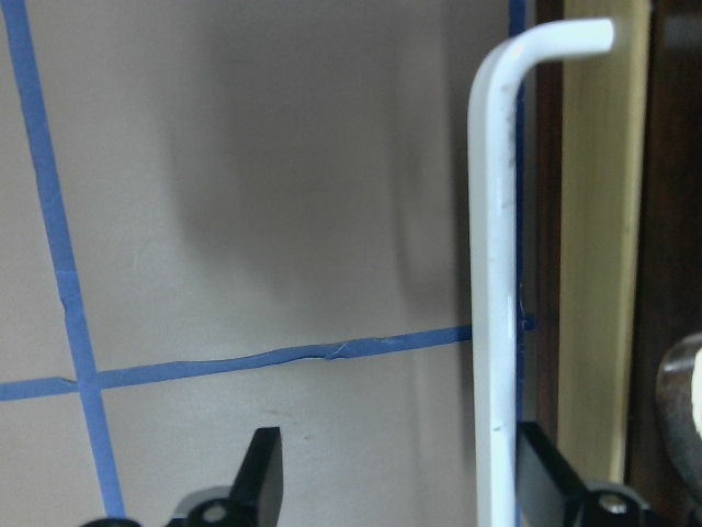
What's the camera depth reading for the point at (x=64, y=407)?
266 millimeters.
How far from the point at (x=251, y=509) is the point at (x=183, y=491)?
205 millimeters.
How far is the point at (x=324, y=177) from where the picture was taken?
266 millimeters.
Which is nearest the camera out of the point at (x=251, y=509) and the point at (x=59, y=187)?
The point at (x=251, y=509).
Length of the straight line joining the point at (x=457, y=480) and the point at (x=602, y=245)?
238 millimeters.
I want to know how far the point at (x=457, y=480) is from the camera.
326 millimeters.
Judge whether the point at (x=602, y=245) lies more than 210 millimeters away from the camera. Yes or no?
No.
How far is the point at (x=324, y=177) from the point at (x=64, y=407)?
182 millimeters.
